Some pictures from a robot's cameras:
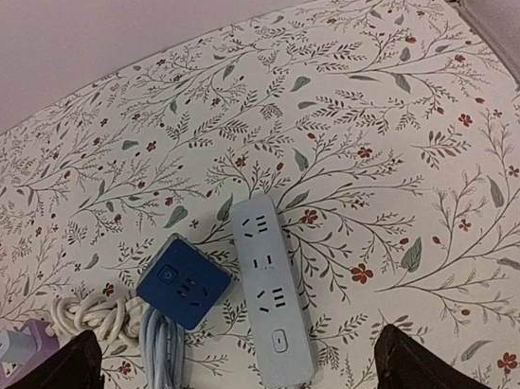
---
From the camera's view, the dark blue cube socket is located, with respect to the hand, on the left.
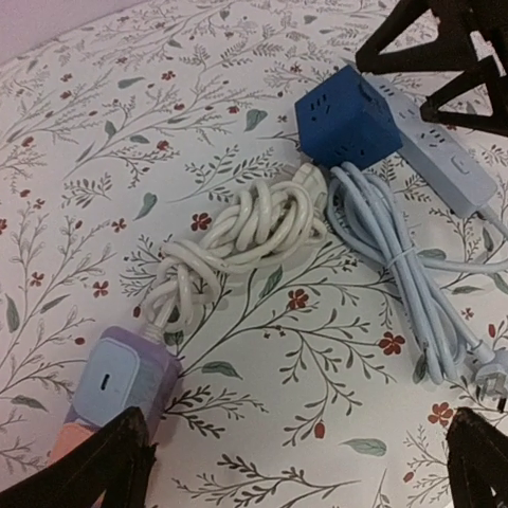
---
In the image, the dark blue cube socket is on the right.
